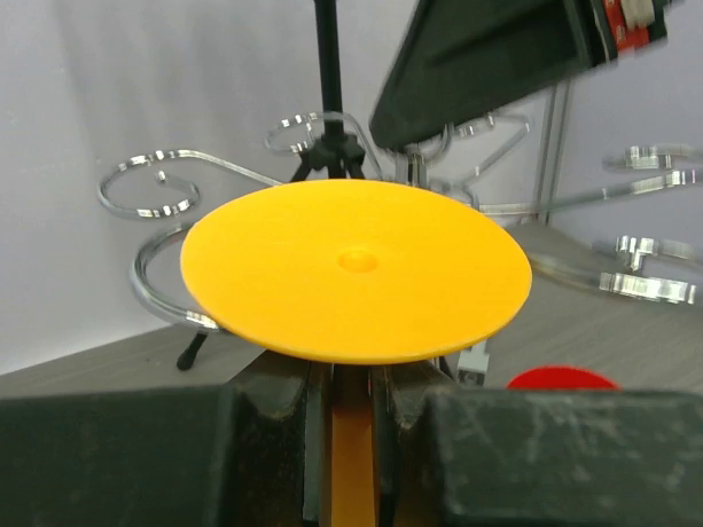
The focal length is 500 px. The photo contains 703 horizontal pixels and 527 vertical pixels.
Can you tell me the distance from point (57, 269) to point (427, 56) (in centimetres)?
59.7

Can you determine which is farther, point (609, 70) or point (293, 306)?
point (609, 70)

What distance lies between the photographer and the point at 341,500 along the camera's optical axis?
9.0cm

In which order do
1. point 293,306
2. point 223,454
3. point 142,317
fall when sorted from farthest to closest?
point 142,317 > point 293,306 > point 223,454

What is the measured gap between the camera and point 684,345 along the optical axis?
587 mm

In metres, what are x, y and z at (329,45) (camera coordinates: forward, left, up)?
(0.431, 0.019, 0.191)

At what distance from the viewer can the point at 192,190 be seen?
64.2 centimetres

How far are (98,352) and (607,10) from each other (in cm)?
67.6

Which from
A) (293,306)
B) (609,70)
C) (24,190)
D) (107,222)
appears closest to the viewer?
(293,306)

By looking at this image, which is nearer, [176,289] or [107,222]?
[107,222]

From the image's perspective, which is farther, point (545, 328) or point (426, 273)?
point (545, 328)

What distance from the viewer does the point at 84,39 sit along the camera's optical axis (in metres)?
0.529

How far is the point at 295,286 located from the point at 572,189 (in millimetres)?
874

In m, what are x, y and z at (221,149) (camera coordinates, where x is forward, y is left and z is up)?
(0.640, 0.166, 0.147)

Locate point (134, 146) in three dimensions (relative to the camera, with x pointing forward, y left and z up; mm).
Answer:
(595, 258, 140)

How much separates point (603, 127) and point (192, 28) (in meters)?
0.625

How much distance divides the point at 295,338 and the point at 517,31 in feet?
0.403

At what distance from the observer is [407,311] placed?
0.312 feet

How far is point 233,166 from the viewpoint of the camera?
648 millimetres

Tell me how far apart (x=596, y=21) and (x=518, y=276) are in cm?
8.1

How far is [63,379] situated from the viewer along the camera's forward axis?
0.605 meters

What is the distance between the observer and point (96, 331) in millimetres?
669

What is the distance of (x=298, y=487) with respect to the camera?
56 mm
